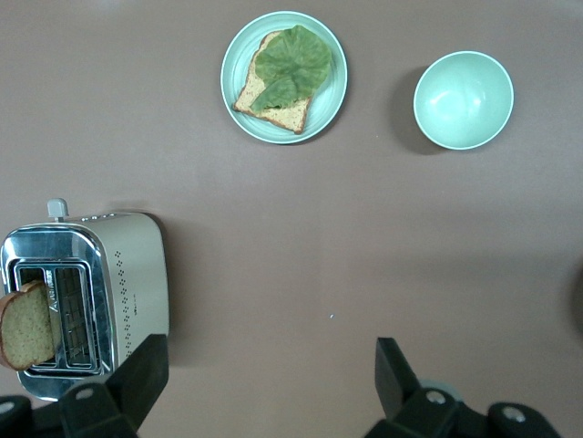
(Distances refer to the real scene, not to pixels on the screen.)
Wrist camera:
Based on this photo, what's the distance between the point at (286, 318) and the point at (276, 88)? 381 millimetres.
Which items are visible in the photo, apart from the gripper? Toaster, bread slices, green leaf, plate, bowl
If you stretched a string from the point at (469, 50) straight to the toaster at (86, 296), how long would it be? 654 millimetres.
Please report the distance between the lens and the toaster at (86, 296). 465 millimetres.
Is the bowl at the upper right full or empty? The bowl is empty.
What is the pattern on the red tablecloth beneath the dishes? The surface is plain and greyish, not red.
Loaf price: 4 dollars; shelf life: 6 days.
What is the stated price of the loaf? The stated price of the loaf is 4 dollars.
